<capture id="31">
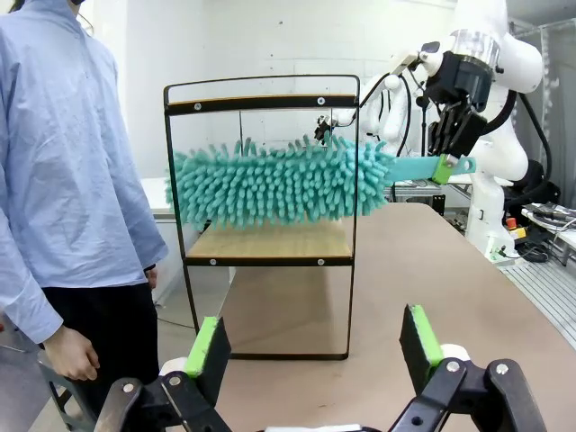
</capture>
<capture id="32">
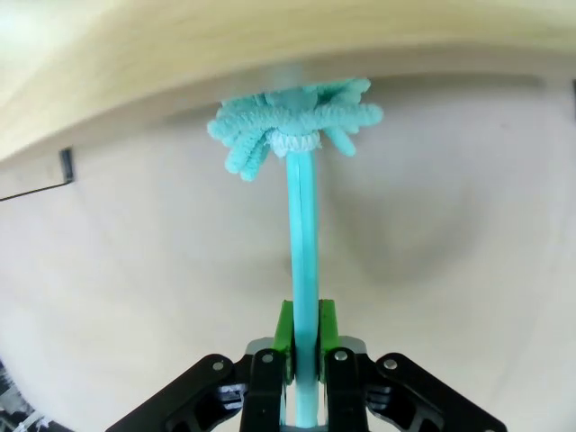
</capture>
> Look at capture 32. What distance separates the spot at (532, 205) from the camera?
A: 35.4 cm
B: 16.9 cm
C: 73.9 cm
B
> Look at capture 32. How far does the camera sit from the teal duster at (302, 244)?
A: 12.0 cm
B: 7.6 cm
A
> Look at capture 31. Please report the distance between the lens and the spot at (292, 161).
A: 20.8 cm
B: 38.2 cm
B
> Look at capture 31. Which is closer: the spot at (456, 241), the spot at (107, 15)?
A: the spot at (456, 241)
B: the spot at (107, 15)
A
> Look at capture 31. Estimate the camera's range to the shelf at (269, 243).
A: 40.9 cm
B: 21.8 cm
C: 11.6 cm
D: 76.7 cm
A
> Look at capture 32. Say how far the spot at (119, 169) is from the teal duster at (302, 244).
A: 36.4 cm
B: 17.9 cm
B
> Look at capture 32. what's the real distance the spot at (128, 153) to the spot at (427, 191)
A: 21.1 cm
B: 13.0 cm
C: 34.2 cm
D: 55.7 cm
A
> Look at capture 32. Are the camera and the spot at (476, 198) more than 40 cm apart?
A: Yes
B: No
B
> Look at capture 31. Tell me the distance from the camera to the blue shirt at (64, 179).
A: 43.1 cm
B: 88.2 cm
A
